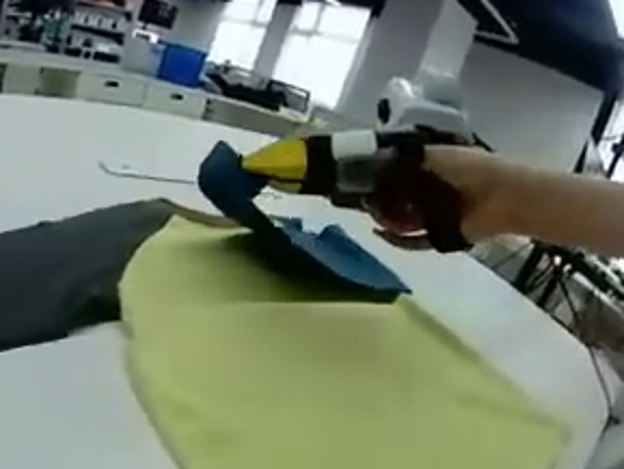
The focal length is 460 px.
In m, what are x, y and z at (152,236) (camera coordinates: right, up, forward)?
(-0.139, 0.001, 0.383)

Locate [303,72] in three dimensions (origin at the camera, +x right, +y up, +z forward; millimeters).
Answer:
(-43, 2259, 6072)

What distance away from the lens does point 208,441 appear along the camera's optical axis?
0.647 ft

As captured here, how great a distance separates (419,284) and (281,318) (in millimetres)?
298

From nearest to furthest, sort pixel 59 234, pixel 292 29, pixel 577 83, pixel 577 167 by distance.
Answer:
pixel 59 234
pixel 577 167
pixel 577 83
pixel 292 29

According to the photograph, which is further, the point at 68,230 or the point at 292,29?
the point at 292,29

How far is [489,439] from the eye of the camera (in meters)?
0.306

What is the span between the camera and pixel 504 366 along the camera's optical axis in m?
0.461

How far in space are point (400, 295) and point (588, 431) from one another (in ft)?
0.899

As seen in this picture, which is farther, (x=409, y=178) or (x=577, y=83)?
(x=577, y=83)

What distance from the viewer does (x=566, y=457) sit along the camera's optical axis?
1.111 feet

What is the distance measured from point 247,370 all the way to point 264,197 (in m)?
0.428

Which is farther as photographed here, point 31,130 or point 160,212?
point 31,130

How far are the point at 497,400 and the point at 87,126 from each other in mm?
751

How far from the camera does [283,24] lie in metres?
6.367

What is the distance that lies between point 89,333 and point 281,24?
6951mm

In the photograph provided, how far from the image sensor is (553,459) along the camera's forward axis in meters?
0.323

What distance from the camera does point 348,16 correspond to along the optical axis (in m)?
5.712

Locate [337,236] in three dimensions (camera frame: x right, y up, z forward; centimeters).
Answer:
(3.2, -0.2, 56.2)

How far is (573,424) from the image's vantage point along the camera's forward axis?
1.340 feet

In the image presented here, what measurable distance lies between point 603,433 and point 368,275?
0.351 m

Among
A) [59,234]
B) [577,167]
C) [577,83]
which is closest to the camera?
[59,234]

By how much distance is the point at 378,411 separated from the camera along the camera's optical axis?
0.921 ft
